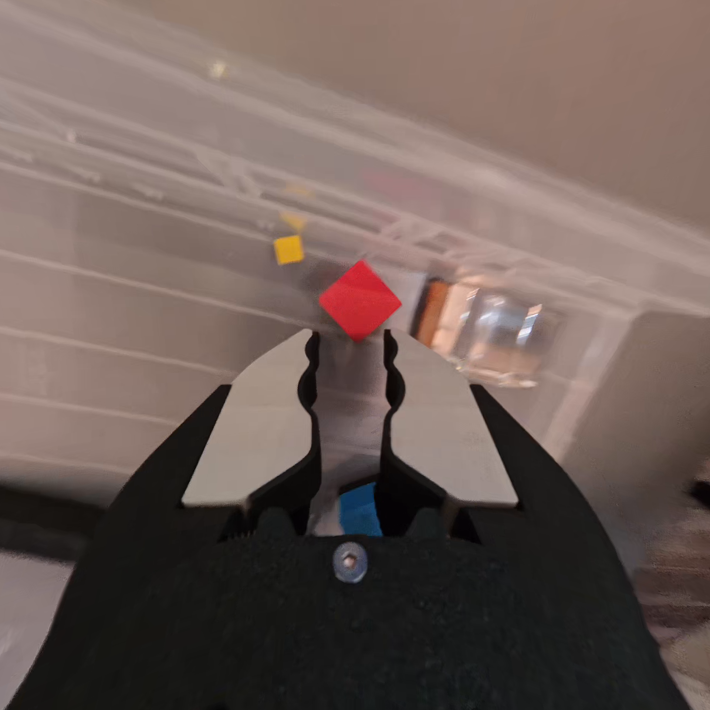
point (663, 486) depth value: 22.2 cm
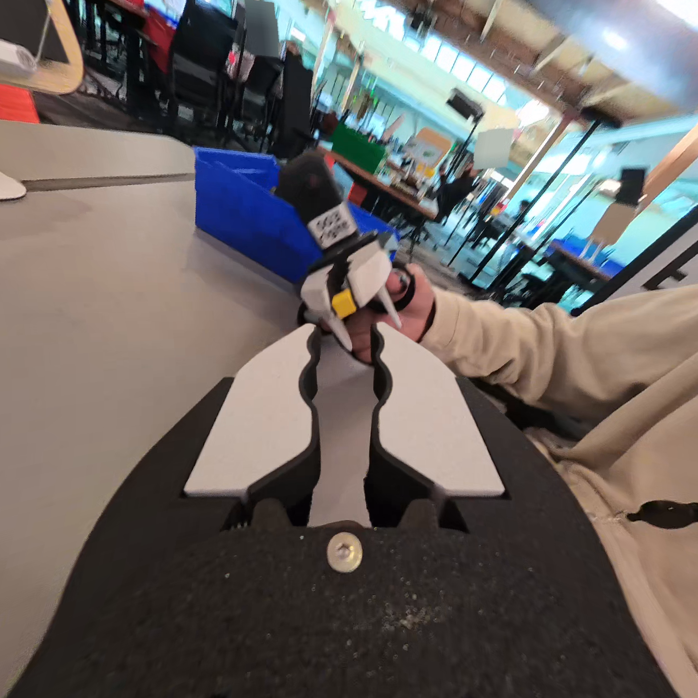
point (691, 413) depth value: 29.8 cm
